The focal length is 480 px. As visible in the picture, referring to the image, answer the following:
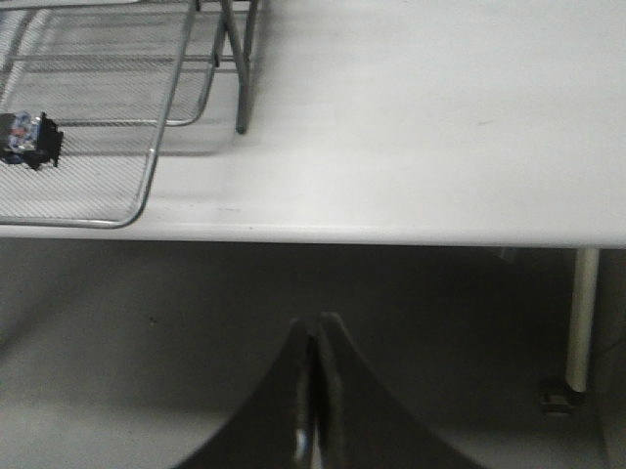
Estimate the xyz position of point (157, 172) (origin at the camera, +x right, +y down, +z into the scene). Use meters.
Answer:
(-0.152, -0.051, 0.484)

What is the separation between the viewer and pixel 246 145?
0.490 m

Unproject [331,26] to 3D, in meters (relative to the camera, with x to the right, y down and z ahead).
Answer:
(0.025, -0.229, 0.565)

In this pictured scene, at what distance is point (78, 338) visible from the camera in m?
1.210

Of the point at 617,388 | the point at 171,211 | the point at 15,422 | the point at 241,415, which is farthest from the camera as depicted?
the point at 15,422

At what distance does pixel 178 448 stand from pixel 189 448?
0.081ft

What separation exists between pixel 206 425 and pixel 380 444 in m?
1.128

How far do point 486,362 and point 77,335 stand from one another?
98.1 centimetres

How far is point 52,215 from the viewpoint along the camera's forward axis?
0.472 metres

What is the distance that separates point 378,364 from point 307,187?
0.747m

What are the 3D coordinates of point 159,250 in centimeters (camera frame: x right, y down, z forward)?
(-39.9, 7.3, 128.6)

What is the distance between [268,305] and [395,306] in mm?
309

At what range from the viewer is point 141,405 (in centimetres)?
112.0

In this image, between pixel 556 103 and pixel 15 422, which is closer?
pixel 556 103

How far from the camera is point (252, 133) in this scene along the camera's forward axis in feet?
1.631

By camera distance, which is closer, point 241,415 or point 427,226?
point 241,415

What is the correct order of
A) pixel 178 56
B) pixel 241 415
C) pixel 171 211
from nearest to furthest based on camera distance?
1. pixel 241 415
2. pixel 178 56
3. pixel 171 211

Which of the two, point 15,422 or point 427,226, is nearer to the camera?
point 427,226

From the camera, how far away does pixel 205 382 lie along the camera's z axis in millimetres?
1127

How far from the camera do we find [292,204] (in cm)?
45.1

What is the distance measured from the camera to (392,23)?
0.558 meters

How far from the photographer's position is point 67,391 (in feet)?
3.784

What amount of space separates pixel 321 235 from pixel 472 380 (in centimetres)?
78.3
